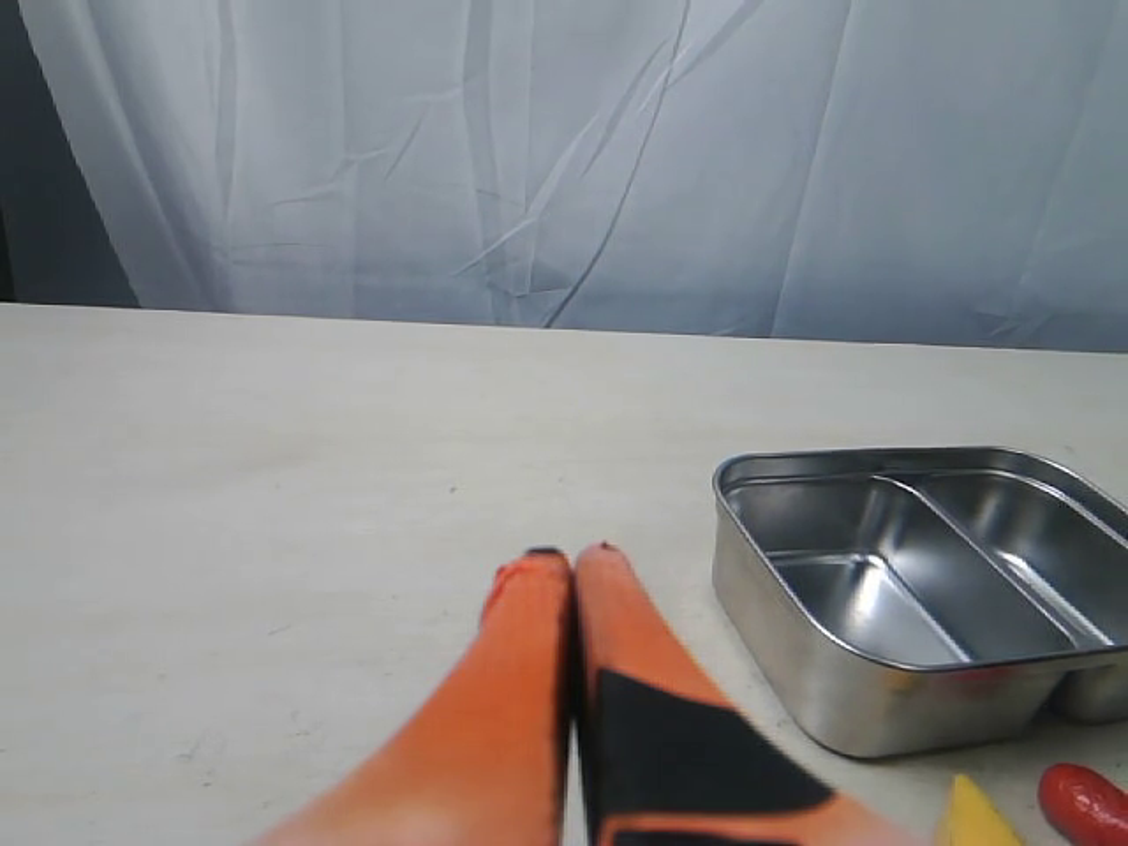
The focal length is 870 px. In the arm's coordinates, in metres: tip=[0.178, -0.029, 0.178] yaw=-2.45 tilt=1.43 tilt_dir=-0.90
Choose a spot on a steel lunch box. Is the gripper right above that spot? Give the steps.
Steel lunch box: at (827, 670)
Where the gripper would land: below the picture
Offset right in the picture ≈ 0.133 m
Offset up in the picture ≈ 0.157 m
Picture right, in the arm's axes = (cos(yaw), sin(yaw)) = (cos(-2.45), sin(-2.45)) = (-0.770, -0.638)
Picture up, in the arm's axes = (-sin(yaw), cos(yaw)) = (0.638, -0.770)
Move = offset right × picture right + offset up × picture up = 0.133 × (-0.770, -0.638) + 0.157 × (0.638, -0.770) = (-0.002, -0.206) m
Target = tip + move = (0.178, -0.029) + (-0.002, -0.206) = (0.176, -0.235) m
Length of the move = √((-0.002)² + (-0.206)²) = 0.206 m
Lined up (within 0.02 m)? 0.206 ≥ 0.02, so no
